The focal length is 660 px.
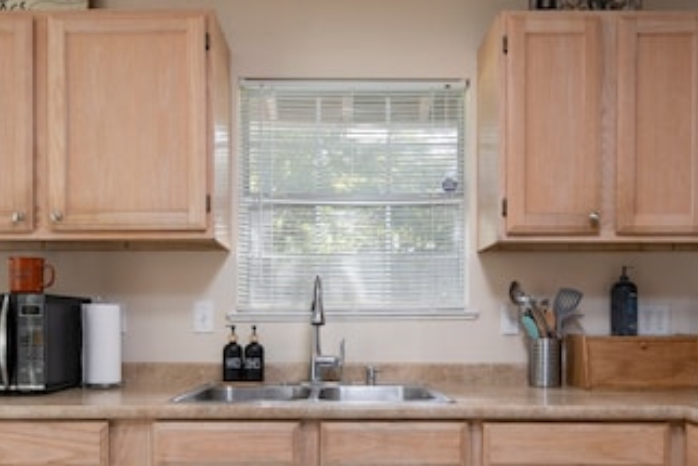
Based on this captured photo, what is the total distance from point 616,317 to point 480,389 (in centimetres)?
63

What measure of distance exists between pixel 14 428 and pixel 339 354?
3.84 feet

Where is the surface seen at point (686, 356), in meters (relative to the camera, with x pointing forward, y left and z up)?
(2.34, -1.21, -0.45)

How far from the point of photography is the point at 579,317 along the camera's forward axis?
2.60 metres

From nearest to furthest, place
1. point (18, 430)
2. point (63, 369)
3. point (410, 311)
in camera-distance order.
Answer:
point (18, 430), point (63, 369), point (410, 311)

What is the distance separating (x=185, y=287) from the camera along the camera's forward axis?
260 cm

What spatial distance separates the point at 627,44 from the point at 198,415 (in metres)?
1.88

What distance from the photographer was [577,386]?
2357mm

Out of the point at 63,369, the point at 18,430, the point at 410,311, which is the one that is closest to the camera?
the point at 18,430

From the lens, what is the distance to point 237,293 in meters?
2.61

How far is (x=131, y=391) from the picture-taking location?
7.44ft

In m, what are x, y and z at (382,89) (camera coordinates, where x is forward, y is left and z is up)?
(2.73, -0.13, 0.56)

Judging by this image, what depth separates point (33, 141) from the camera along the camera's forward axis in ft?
7.48

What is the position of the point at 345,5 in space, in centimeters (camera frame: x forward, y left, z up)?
(275, 1, 88)

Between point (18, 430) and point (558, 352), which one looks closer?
point (18, 430)

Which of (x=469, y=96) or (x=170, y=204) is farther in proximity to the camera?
(x=469, y=96)

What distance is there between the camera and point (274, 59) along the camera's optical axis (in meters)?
2.72

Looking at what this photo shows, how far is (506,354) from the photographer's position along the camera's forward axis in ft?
8.47

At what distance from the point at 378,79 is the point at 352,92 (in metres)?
0.11

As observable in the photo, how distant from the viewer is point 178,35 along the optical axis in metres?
2.32

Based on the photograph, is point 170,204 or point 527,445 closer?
point 527,445

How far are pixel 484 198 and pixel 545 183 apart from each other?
0.99 ft

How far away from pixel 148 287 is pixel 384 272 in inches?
37.2
